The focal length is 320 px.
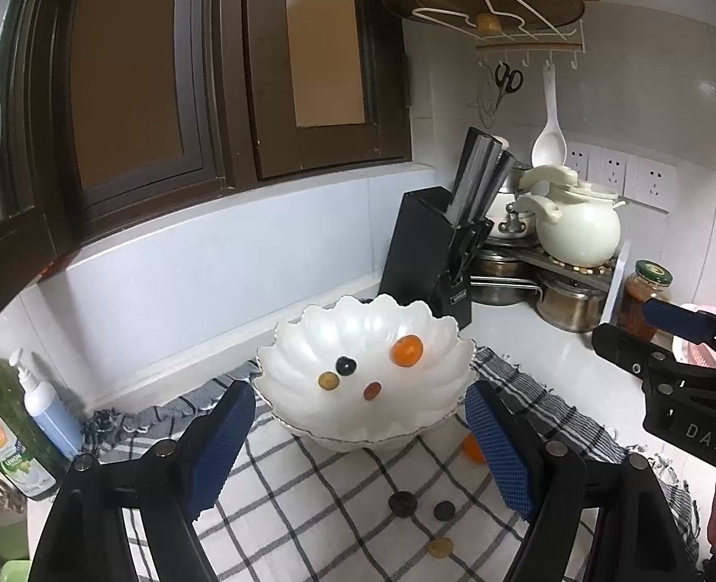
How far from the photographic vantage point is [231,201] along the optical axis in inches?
17.21

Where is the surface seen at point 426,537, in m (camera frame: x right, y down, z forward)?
(0.066, 0.237, 0.234)

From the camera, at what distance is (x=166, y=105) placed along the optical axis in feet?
1.330

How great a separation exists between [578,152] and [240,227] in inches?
25.69

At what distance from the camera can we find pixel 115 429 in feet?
1.078

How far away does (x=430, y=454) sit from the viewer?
32.4 centimetres

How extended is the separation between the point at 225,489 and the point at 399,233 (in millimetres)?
438

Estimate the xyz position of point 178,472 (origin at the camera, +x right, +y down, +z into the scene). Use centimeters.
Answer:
(-4.8, 4.8, 6.4)

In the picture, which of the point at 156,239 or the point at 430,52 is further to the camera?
the point at 430,52

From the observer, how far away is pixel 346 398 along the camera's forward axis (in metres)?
0.408

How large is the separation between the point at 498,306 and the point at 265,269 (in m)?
0.445

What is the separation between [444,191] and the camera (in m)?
0.487

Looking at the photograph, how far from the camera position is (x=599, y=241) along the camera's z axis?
38.6cm

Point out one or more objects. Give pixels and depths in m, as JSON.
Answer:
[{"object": "white scalloped bowl", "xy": [363, 357], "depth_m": 0.479}, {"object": "checked cloth", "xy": [322, 532], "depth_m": 0.247}]

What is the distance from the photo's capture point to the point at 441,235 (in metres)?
0.426

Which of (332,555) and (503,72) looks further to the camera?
(503,72)

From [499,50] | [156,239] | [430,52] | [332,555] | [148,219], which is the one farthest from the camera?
[430,52]

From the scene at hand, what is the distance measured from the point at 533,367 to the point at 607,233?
0.246 m
